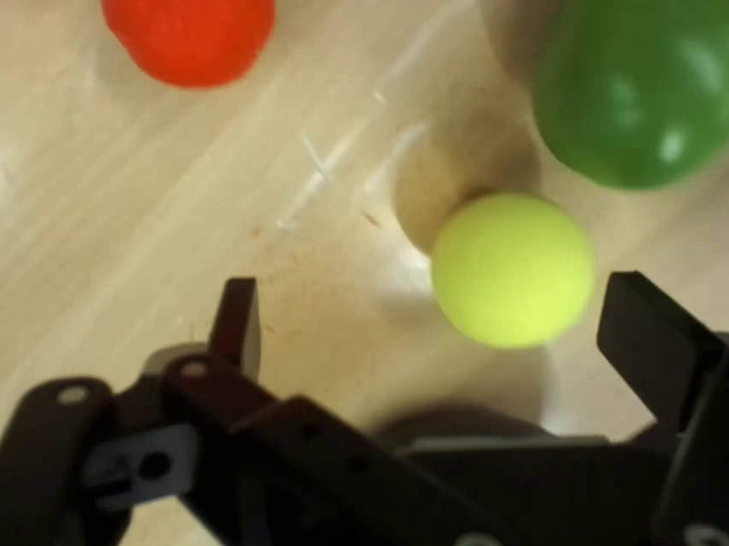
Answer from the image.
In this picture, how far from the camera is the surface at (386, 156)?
~23.3cm
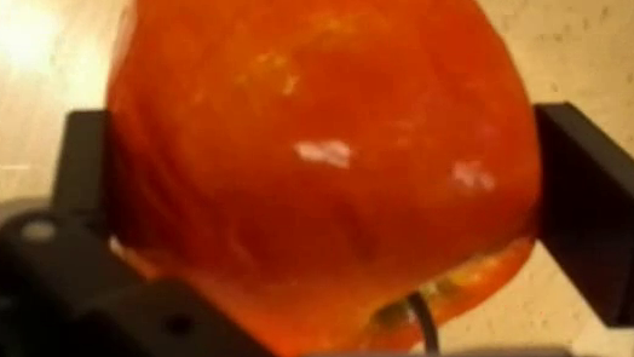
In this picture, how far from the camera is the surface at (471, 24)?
~15.0cm
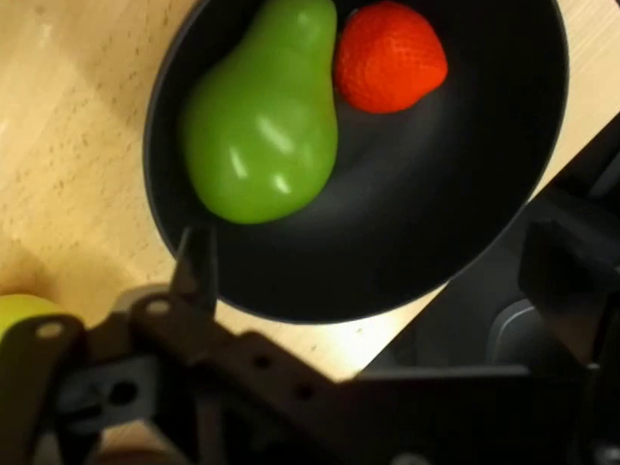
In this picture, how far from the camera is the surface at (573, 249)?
~14.3cm
